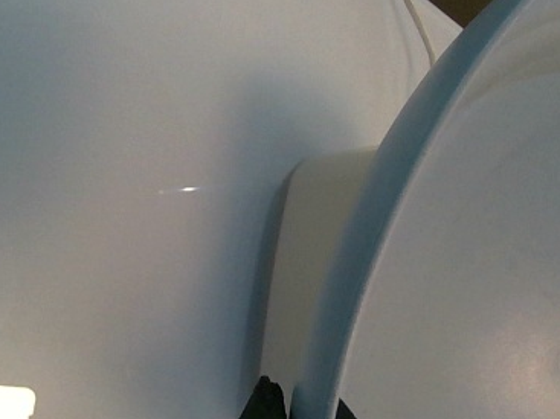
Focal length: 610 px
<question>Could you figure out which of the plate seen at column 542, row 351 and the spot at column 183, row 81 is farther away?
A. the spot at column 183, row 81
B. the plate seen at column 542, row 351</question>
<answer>A. the spot at column 183, row 81</answer>
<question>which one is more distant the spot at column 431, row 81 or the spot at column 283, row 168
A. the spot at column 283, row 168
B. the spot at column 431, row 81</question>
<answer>A. the spot at column 283, row 168</answer>
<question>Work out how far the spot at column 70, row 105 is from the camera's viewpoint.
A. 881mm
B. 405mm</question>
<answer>B. 405mm</answer>
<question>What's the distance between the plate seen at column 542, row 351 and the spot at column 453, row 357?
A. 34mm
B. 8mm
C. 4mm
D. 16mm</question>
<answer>A. 34mm</answer>
